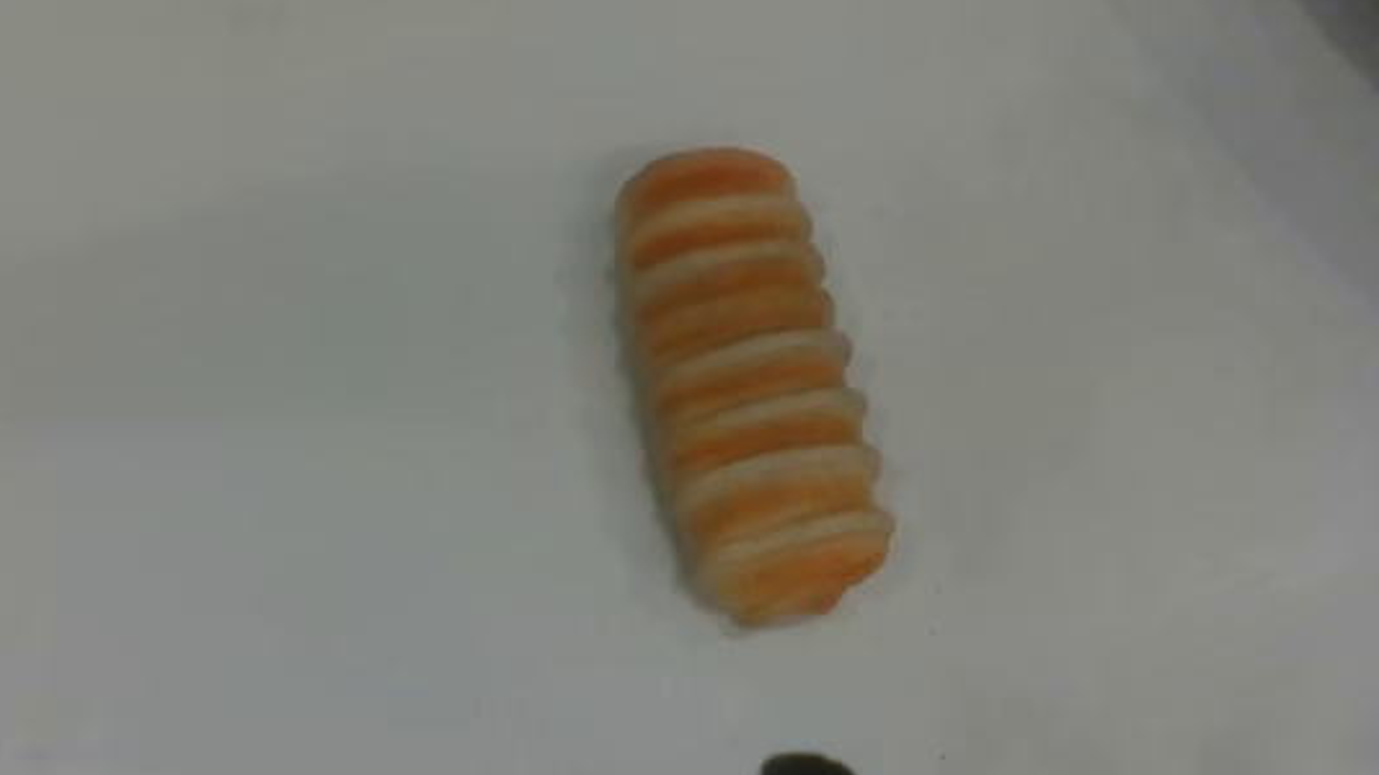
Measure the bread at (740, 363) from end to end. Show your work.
True span ≈ 14.8 cm
Edge pixels: (692, 150), (797, 616)
Span in the image = √((797 - 692)² + (616 - 150)²) = 478 px
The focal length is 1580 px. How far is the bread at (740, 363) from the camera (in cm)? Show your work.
Depth = focal length × true span / span in the image = 1580 × 14.8 / 478 = 48.9 cm
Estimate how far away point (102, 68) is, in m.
0.515
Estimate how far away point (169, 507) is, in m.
0.474
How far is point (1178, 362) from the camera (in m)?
0.514
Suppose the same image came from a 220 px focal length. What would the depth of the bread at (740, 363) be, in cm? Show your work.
Depth = focal length × true span / span in the image = 220 × 14.8 / 478 = 6.8 cm
